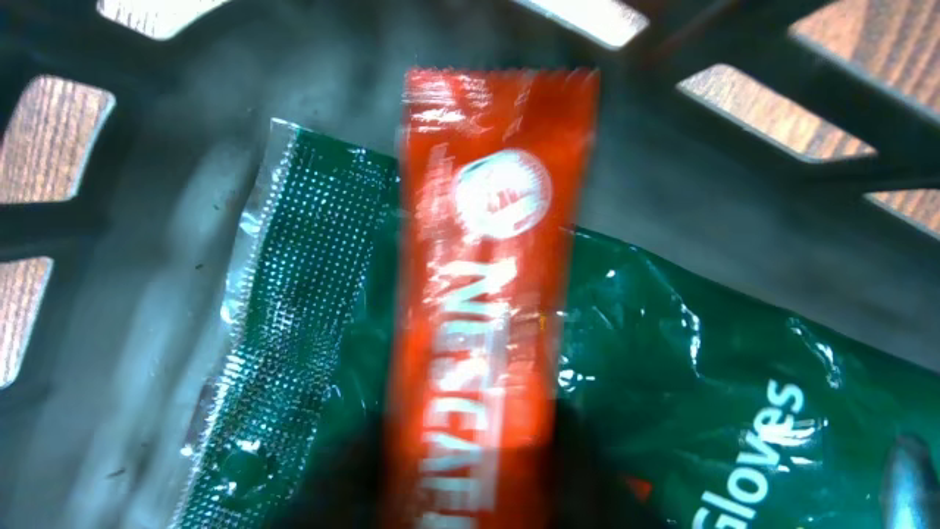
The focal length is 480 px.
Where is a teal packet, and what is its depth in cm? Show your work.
Location: (301, 254)
Edges: (228, 324), (338, 355)
Apparent size = √((338 - 228)² + (355 - 324)²) = 114 px
Physical size ≈ 2.4 cm
Distance = focal length · physical size / apparent size = 480 · 2.4 / 114 = 10.1 cm
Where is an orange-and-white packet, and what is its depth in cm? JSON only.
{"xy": [497, 138], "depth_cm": 7.1}
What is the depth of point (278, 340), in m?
0.098
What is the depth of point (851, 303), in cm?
9.7
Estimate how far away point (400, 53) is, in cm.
8.2
